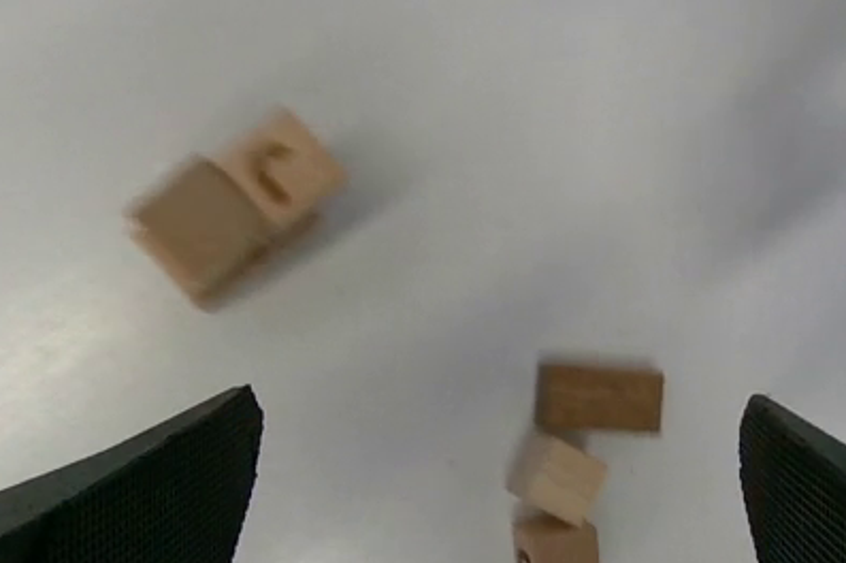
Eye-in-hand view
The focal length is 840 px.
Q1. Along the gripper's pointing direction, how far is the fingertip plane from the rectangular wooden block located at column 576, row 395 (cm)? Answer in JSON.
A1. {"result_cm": 12.9}

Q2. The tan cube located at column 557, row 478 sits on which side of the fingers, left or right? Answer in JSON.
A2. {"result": "right"}

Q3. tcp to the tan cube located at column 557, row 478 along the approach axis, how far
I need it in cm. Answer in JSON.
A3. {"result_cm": 9.1}

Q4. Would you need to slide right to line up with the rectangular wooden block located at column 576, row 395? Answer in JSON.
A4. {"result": true}

